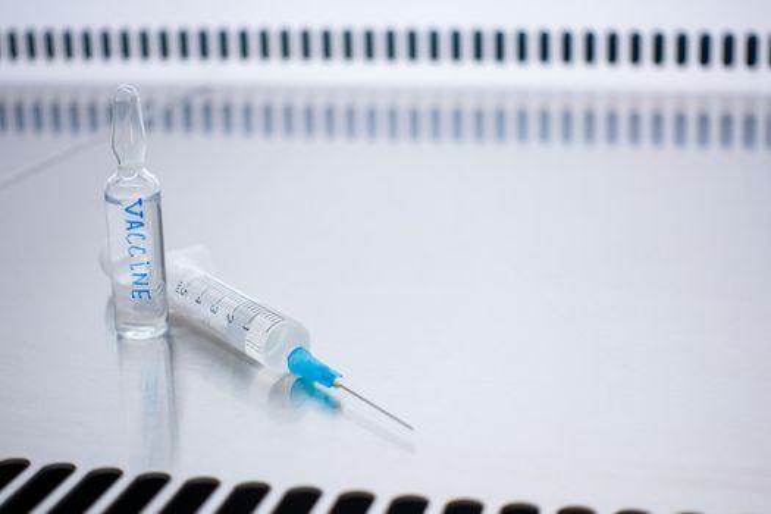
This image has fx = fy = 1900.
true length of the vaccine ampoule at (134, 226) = 6.2 cm
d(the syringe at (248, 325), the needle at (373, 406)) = 4.5 cm
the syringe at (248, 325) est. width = 1.3 cm
